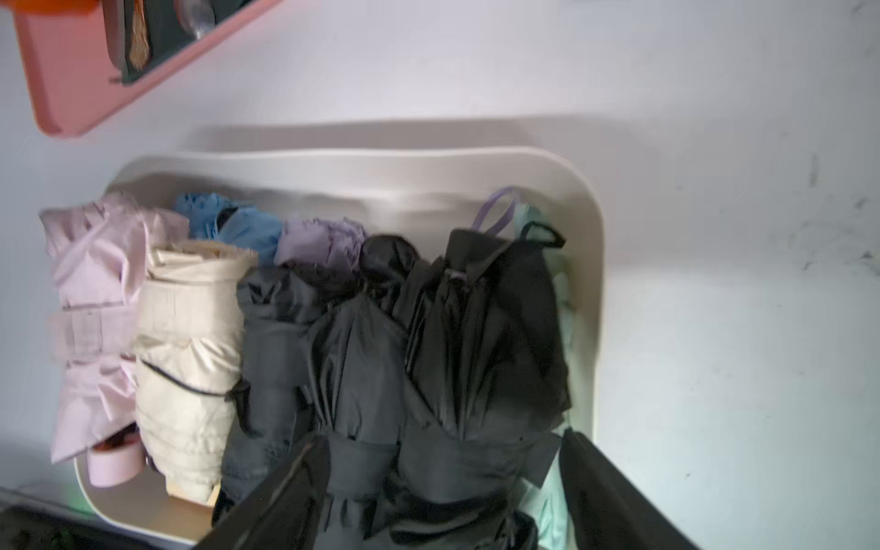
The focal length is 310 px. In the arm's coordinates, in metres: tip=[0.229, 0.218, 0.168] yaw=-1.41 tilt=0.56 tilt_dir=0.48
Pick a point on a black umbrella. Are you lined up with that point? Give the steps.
Black umbrella: at (475, 334)
Where the gripper would land: (461, 400)
Error right in the image ≈ 0.005 m
Error up in the image ≈ 0.027 m
Image right, in the arm's axes = (cos(yaw), sin(yaw)) = (cos(-1.41), sin(-1.41)) = (0.160, -0.987)
Image up, in the arm's axes = (-sin(yaw), cos(yaw)) = (0.987, 0.160)
Move = error right × image right + error up × image up = 0.005 × (0.160, -0.987) + 0.027 × (0.987, 0.160) = (0.027, -0.001) m
Goal = tip + move = (0.229, 0.218) + (0.027, -0.001) = (0.256, 0.217) m
Length of the move = √(0.027² + (-0.001)²) = 0.027 m
Lined up (within 0.02 m)? 0.027 ≥ 0.02, so no
